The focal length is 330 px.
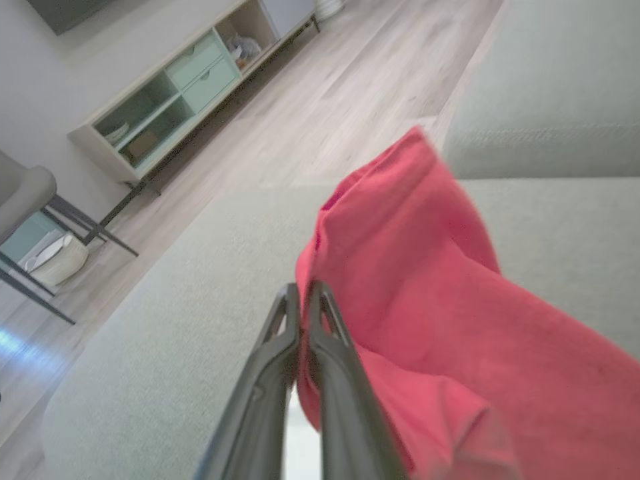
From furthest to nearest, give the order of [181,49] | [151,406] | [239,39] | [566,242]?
[239,39], [181,49], [151,406], [566,242]

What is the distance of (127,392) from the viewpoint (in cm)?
34.4

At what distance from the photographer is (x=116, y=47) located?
1.922 metres

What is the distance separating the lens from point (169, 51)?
7.129ft

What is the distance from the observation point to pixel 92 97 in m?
1.845

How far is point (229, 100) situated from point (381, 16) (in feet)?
4.014

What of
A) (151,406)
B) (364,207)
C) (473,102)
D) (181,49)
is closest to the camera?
(364,207)

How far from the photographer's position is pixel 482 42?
1378mm

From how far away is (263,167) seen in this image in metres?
1.525

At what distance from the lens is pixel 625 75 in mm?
374

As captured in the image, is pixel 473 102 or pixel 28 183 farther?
pixel 28 183

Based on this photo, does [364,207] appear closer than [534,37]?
Yes

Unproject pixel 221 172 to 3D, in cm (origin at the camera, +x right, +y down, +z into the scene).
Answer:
(-51.8, -35.3, 171.6)

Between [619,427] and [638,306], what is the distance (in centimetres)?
8.7

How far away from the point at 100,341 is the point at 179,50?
1963 millimetres

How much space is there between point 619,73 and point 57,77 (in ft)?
7.546

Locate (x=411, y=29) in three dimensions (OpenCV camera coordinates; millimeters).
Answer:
(486, -1133, 1861)

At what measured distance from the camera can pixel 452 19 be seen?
66.38 inches

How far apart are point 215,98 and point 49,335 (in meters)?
1.636

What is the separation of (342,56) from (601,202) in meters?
2.106

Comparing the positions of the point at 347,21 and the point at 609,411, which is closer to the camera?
the point at 609,411

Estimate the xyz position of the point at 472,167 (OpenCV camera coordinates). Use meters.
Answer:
(0.207, -0.099, 0.467)

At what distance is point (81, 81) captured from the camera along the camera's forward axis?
179.4 centimetres
